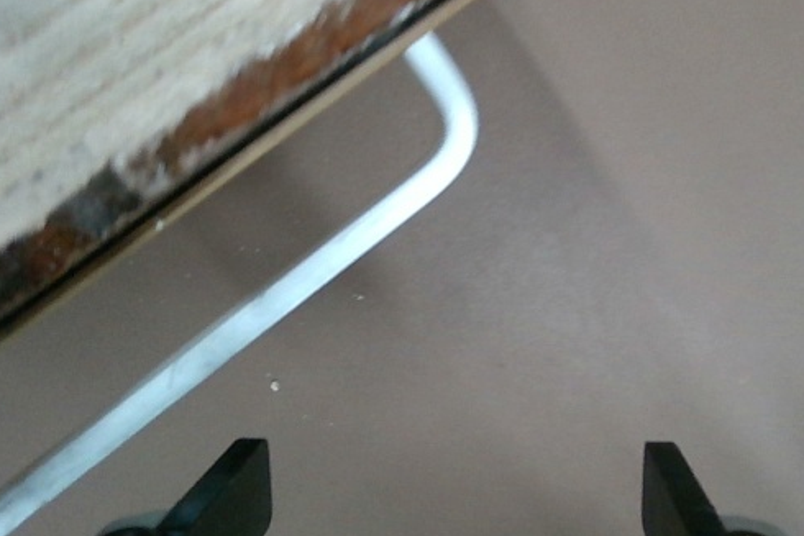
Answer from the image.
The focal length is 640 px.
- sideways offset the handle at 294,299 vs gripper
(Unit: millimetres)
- left 79 mm
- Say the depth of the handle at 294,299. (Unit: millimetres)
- 280 mm
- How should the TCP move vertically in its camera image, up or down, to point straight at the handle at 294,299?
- up
